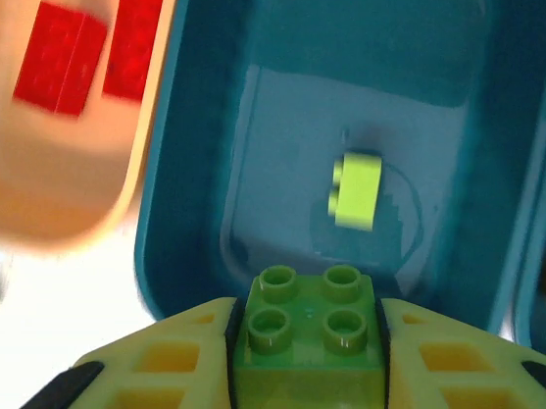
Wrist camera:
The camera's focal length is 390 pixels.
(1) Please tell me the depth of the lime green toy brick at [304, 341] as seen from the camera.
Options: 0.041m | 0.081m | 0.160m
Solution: 0.081m
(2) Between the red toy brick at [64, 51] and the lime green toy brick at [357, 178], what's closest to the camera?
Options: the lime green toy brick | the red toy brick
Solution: the lime green toy brick
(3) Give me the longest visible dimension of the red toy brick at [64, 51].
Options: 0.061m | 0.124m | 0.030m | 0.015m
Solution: 0.061m
